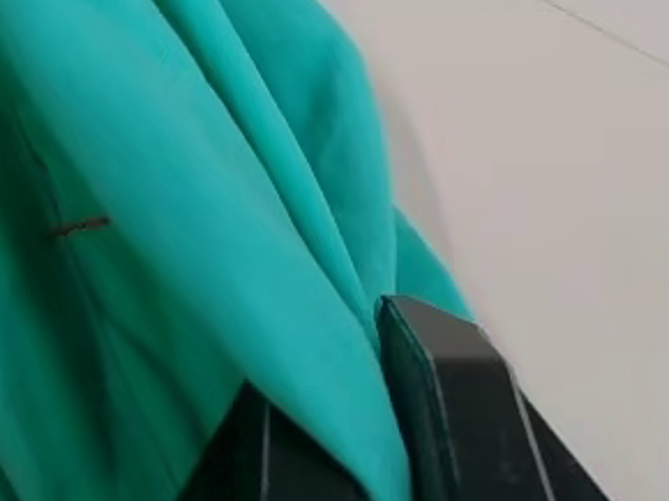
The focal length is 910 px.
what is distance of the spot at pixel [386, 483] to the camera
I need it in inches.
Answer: 2.6 inches from the camera.
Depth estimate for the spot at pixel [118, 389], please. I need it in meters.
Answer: Estimated at 0.099 meters.
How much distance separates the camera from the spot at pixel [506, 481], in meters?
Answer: I'd say 0.064 meters.
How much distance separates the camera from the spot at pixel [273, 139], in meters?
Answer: Close to 0.091 meters.
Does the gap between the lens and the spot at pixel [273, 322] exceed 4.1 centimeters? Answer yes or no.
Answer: Yes.
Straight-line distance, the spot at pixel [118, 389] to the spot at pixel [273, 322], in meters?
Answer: My estimate is 0.033 meters.
